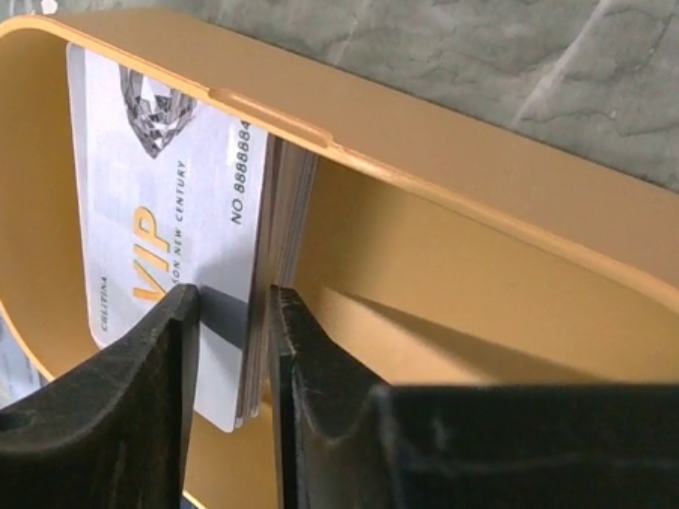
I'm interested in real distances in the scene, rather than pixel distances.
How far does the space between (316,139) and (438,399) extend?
0.232 feet

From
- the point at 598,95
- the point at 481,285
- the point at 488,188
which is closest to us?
the point at 488,188

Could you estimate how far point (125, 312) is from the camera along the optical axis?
16.9cm

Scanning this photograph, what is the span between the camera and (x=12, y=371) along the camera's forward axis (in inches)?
10.62

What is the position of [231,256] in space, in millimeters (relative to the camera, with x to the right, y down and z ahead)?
(-23, 0, 138)

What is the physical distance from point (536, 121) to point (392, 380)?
7.1 centimetres

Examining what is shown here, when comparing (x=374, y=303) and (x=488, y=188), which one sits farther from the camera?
(x=374, y=303)

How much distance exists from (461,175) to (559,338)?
5.4cm

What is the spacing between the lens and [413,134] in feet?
0.357

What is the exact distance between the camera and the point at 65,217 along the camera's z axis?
184 millimetres

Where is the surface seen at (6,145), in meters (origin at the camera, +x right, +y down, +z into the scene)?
(-0.089, -0.029, 0.163)

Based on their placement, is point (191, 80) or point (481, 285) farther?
point (481, 285)

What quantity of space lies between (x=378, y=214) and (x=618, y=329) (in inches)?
2.06

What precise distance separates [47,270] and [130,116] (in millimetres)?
71

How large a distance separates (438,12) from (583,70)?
0.095 feet

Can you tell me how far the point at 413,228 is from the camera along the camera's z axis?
14.5cm

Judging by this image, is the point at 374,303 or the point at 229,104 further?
the point at 374,303

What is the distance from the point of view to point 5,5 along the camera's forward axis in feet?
0.664

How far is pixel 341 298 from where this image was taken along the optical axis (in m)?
0.164

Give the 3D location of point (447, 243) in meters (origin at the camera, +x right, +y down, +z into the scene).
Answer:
(0.022, -0.003, 0.142)

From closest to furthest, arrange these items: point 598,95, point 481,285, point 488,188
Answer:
point 488,188 < point 598,95 < point 481,285

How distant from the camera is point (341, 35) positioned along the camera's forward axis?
141 mm

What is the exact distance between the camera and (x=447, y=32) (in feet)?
0.421
